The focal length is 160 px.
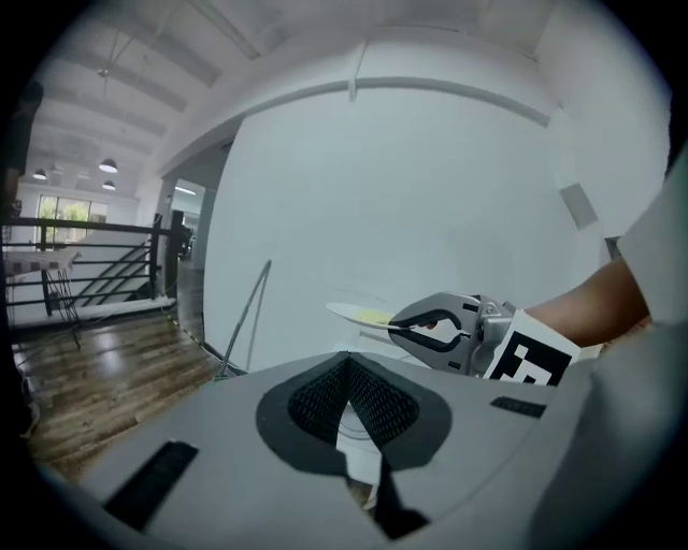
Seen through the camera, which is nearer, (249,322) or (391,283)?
(391,283)

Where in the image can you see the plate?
[359, 316]

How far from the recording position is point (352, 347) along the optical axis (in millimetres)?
659

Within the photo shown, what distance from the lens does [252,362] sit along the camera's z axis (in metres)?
0.93

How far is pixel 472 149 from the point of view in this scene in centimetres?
52.9

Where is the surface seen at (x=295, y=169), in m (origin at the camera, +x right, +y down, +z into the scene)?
(-0.283, -0.576, 0.788)

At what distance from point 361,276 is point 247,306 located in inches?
25.01

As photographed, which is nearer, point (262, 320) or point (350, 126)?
point (350, 126)

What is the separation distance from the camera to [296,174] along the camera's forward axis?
0.79m

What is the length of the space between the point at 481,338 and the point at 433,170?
74.4 cm

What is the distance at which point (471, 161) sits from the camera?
1.764 ft

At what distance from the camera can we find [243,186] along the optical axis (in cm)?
91.1

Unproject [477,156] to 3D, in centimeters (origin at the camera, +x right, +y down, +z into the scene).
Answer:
(60.3, -53.7, 52.4)

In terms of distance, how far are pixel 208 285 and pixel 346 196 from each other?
1.23m

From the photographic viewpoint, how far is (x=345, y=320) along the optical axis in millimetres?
724

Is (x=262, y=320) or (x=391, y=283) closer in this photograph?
(x=391, y=283)

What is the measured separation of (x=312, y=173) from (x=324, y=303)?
0.67 meters

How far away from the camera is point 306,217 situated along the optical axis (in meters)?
0.77
